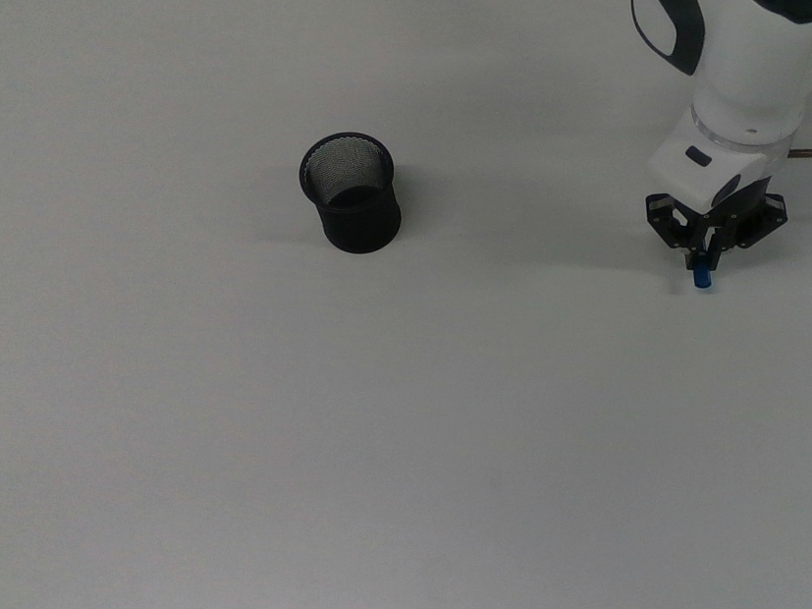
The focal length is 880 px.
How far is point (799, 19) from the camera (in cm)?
59.0
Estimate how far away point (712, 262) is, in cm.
88.6
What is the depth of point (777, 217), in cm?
81.6
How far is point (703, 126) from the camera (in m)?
0.696
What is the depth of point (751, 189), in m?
0.743
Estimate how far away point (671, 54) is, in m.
0.678
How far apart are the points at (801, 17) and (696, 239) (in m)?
0.287
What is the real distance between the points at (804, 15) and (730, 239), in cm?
28.5
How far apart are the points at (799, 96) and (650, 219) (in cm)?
21.0
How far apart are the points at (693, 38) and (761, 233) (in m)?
0.249
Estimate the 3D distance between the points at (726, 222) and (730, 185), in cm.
12.3
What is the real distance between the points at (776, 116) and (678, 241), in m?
0.211
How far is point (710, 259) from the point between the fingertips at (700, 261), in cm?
1.3
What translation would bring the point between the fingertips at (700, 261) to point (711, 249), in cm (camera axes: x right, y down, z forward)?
0.8, -1.2, -1.6
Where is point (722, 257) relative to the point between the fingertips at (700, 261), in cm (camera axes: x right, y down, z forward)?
1.8, -0.4, -1.9
